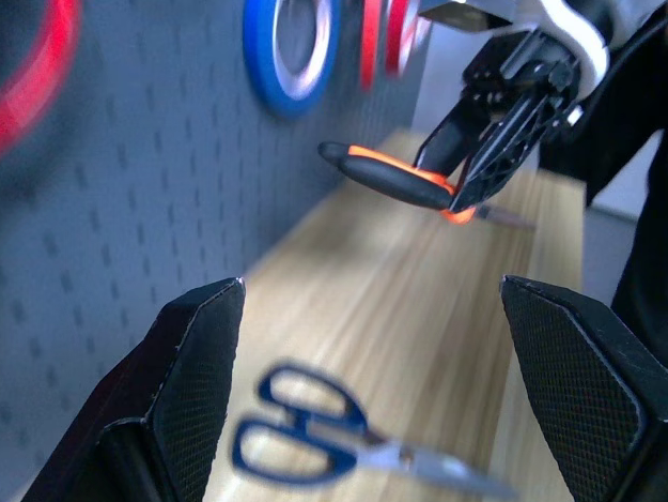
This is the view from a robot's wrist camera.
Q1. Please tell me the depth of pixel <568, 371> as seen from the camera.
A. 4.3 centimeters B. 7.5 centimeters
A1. B

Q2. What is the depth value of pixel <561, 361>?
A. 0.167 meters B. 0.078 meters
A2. B

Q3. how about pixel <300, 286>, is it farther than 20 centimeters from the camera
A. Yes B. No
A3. A

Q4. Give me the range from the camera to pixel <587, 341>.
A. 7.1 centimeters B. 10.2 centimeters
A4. A

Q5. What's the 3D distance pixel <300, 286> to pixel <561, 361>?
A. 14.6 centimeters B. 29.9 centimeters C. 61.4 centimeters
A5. B

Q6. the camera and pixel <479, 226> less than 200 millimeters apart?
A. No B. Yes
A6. A

